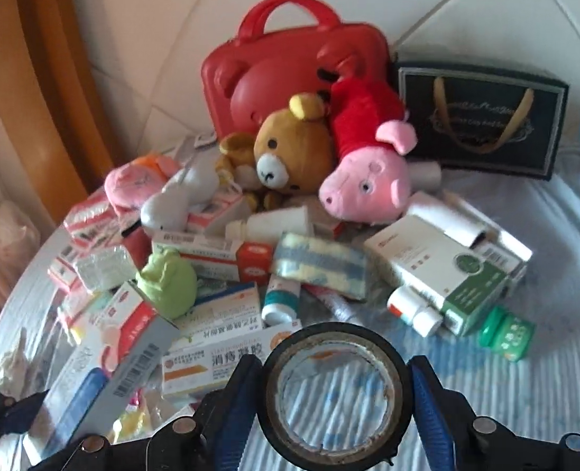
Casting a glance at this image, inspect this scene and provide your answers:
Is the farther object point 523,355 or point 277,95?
point 277,95

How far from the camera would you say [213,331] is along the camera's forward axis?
316 millimetres

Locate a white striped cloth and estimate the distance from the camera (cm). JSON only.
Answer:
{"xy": [553, 391], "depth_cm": 19.4}

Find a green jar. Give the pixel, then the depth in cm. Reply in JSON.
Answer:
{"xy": [505, 333], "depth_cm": 22.1}

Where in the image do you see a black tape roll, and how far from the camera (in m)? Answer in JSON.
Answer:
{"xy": [341, 463], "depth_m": 0.088}

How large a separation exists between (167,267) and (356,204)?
213 millimetres

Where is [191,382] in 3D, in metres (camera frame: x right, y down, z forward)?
(-0.092, 0.128, 0.263)

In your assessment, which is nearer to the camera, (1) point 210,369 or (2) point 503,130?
(1) point 210,369

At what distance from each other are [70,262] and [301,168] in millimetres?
375

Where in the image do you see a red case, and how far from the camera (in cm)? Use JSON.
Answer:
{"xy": [288, 69], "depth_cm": 42.4}

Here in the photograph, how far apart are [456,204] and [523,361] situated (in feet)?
0.67

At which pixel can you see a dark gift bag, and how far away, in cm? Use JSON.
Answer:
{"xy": [484, 122], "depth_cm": 40.9}

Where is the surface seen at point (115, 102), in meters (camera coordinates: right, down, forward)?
(-0.520, -0.400, 0.809)

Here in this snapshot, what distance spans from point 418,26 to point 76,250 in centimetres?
74.8

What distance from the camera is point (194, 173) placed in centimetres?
41.6

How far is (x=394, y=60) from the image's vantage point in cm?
42.4

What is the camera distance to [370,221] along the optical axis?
14.97 inches

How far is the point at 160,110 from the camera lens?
80.9 cm

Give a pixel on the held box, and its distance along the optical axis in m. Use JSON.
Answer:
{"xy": [114, 381], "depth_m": 0.135}

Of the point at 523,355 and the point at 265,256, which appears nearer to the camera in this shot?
the point at 523,355

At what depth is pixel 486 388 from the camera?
0.725 feet

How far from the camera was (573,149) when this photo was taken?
1.489 ft

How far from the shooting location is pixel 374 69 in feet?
1.34
